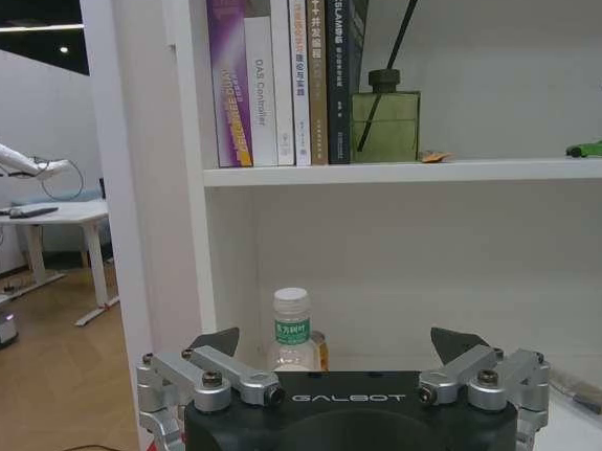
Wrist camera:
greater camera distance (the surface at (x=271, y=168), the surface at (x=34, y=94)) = the surface at (x=34, y=94)
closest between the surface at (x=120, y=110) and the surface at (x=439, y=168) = the surface at (x=439, y=168)
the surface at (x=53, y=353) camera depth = 244.0 centimetres
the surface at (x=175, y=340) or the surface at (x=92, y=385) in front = the surface at (x=175, y=340)
